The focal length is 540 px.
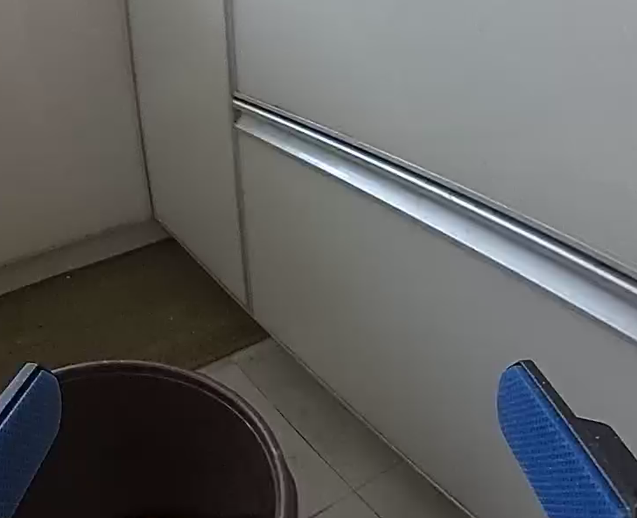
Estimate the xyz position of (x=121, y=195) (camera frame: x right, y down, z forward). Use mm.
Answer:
(-383, -121, 998)

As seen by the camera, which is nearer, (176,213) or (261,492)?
(261,492)

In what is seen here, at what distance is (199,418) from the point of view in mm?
413

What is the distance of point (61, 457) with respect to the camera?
0.411 metres

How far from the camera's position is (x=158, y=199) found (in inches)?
39.24

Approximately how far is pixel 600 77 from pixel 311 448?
580mm

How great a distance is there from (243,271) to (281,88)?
30.4cm

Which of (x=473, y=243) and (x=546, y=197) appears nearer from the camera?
(x=546, y=197)

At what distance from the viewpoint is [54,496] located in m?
0.419

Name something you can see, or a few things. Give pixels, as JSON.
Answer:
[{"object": "bin", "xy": [265, 479]}]

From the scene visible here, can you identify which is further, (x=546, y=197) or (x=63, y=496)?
(x=63, y=496)

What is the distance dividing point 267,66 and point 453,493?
0.490 meters

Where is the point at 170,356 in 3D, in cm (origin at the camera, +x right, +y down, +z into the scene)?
(-23.7, 16.0, 84.2)

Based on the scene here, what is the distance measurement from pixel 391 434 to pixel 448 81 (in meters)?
0.392

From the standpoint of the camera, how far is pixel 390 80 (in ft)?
1.336

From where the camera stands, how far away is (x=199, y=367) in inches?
32.41

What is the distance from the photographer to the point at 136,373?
0.412 meters

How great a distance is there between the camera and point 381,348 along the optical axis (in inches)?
21.33
